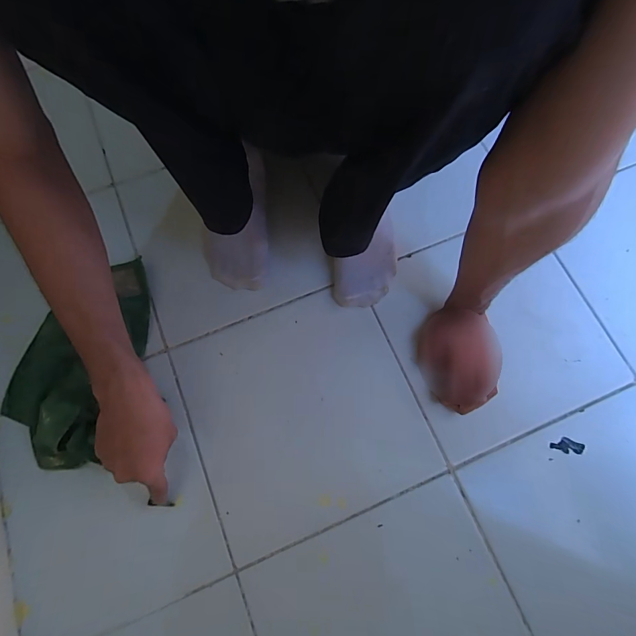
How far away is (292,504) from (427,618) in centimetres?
20.3

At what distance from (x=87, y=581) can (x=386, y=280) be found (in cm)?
54.0

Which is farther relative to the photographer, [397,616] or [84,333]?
[397,616]

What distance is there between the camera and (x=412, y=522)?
47.5 centimetres

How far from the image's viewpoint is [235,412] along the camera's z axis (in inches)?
20.34

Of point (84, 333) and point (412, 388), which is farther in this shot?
point (412, 388)

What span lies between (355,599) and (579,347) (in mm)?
457

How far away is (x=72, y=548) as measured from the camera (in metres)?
0.464

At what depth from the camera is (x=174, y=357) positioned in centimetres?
53.4

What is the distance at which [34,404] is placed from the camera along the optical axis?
49.4 centimetres

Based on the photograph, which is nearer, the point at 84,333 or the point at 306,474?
the point at 84,333

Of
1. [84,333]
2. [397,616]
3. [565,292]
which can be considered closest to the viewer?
[84,333]

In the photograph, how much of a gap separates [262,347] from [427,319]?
242mm

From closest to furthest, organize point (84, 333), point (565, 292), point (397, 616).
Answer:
point (84, 333) → point (397, 616) → point (565, 292)

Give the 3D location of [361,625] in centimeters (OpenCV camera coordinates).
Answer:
(5.1, 36.5, 44.4)

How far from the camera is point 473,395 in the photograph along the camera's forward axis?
482mm

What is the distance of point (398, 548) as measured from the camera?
0.468 meters

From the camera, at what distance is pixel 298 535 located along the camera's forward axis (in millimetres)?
472

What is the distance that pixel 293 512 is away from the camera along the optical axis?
0.480 metres

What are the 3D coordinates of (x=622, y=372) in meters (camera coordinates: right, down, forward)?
(0.427, 0.077, 0.525)

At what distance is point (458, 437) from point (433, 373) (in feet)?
0.300

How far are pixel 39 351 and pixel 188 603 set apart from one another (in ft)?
1.250

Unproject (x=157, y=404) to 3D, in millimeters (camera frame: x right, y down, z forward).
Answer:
(-169, 92, 396)
